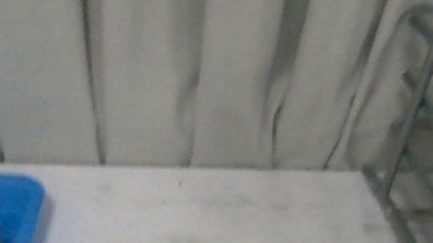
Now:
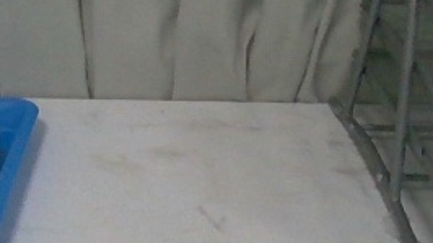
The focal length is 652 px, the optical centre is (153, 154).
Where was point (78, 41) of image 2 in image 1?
[88, 111]
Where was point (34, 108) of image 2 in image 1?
[40, 189]
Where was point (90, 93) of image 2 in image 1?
[101, 160]
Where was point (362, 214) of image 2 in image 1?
out of view
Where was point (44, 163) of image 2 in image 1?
out of view
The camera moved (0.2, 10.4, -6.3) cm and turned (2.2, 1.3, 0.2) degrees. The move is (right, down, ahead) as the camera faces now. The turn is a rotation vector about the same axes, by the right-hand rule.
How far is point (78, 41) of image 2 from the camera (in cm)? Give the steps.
Same point in image 1: (88, 111)
Lens distortion: small
Corrected for the turn = (88, 111) rotated by (-2.2, -1.3, -0.2) degrees = (73, 136)
Disparity in y = 136 - 41 = 95 px
Pixels from centre = 136 - 154 = -18 px
Depth = (focal length * move down - pixels from centre * move ahead) / disparity = (652 * 10.4 - (-18) * (-6.3)) / 95 = (6780.8 - 113.4) / 95 = 6667.4 / 95 = 70.2 cm
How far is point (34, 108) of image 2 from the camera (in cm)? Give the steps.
Same point in image 1: (40, 189)
Lens distortion: small
Corrected for the turn = (40, 189) rotated by (-2.2, -1.3, -0.2) degrees = (25, 215)
Disparity in y = 215 - 108 = 107 px
Pixels from centre = 215 - 154 = 61 px
Depth = (focal length * move down - pixels from centre * move ahead) / disparity = (652 * 10.4 - 61 * (-6.3)) / 107 = (6780.8 - (-384.3)) / 107 = 7165.1 / 107 = 67.0 cm
